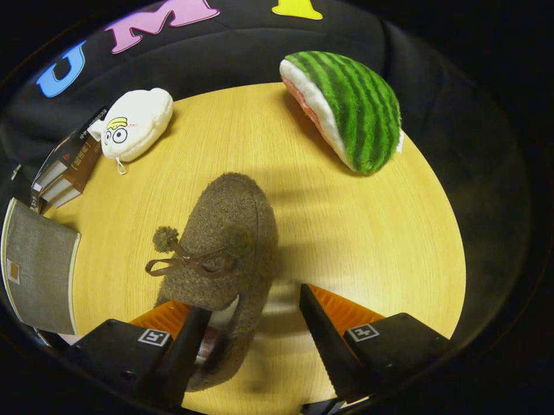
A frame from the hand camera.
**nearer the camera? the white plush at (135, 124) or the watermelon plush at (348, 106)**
The watermelon plush.

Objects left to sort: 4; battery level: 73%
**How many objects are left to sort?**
4 objects

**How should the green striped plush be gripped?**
Gently, since it is soft

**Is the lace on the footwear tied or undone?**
Tied in a bow

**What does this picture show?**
A gripper with orange fingers is over a round wooden table holding a brown fuzzy shoe, a watermelon slice plush, a white plush with a cartoon face and some items at the left edge.

